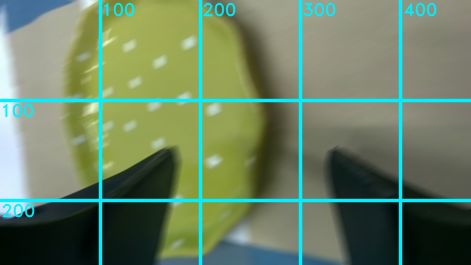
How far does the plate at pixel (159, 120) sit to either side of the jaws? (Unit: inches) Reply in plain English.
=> Measured sideways from the fingers, the position of the plate at pixel (159, 120) is 2.6 inches left.
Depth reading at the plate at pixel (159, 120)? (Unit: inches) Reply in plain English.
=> The distance from the camera to the plate at pixel (159, 120) comes out to 8.9 inches.
